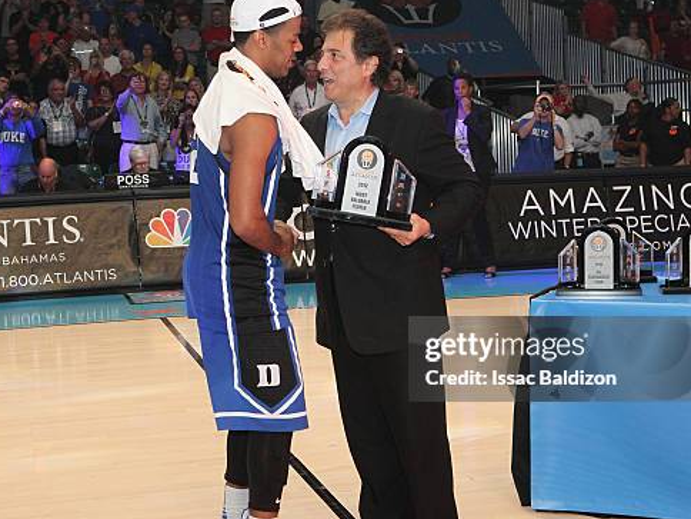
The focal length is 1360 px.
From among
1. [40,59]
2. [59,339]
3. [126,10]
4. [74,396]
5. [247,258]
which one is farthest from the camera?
[126,10]

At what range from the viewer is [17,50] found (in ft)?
57.7

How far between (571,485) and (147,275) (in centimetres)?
866

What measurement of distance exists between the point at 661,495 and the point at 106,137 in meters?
11.2

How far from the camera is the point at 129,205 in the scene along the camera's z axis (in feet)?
44.3

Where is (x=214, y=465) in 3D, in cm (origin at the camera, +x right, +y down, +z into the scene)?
(-64, 100, 665)

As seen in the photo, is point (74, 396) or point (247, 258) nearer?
point (247, 258)

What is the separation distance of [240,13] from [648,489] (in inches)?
96.6

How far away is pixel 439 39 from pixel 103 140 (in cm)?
1072

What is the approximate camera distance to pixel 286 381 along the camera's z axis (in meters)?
4.53

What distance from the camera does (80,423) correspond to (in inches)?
303

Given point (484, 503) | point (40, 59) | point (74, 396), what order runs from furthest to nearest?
point (40, 59) > point (74, 396) > point (484, 503)

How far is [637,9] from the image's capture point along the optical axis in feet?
82.6

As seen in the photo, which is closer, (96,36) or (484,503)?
(484,503)

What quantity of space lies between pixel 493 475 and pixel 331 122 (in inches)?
84.2

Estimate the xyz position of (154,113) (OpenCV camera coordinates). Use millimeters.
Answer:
(-2130, -1627, 15221)

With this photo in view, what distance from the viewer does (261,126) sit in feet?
14.2

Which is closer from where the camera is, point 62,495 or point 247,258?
point 247,258

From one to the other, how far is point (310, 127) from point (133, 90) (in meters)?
10.5

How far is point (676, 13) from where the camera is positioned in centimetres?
2464

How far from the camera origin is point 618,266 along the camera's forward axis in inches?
212

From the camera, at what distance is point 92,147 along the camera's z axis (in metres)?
15.6

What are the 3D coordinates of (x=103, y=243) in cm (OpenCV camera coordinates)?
(-240, -16, 1348)
